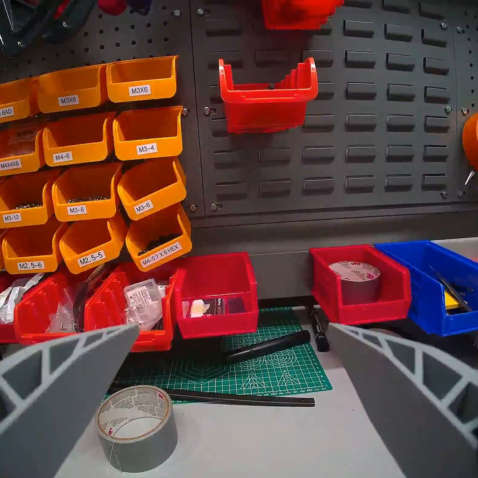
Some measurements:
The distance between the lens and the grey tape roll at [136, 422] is 34.5 centimeters.
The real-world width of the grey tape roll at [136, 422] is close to 8.1 centimeters.
